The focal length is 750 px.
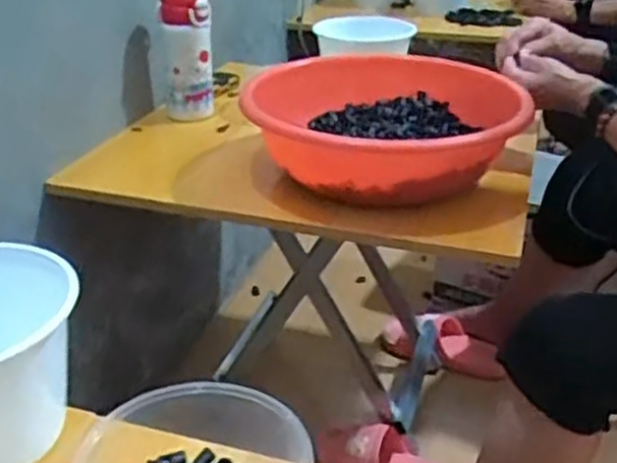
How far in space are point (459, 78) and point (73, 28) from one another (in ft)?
1.915

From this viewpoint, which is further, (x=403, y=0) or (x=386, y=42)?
(x=403, y=0)

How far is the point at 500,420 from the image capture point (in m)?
0.826

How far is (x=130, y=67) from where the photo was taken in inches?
44.87

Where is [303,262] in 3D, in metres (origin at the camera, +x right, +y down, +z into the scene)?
(-0.008, 0.047, 1.137)

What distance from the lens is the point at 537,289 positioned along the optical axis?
1335 millimetres

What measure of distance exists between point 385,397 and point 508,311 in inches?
13.10

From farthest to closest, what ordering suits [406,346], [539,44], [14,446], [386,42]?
1. [406,346]
2. [386,42]
3. [539,44]
4. [14,446]

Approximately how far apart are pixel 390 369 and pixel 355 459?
295mm

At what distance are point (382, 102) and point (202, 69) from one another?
270 mm

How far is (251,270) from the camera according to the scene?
1.647 metres

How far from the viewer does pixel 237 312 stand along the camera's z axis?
167.1 cm

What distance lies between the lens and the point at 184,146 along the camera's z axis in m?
1.106

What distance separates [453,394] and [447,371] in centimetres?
4.3

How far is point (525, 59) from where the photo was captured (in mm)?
1017

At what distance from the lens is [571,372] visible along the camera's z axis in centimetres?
87.2

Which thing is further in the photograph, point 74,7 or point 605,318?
point 74,7

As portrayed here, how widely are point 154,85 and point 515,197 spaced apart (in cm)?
54.8

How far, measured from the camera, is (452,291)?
1585mm

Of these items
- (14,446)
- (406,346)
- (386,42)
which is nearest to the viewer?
(14,446)

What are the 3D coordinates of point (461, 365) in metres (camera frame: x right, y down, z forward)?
(0.282, 0.246, 1.413)

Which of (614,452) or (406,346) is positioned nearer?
(614,452)

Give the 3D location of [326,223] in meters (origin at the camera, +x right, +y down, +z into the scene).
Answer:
(0.021, -0.009, 0.868)
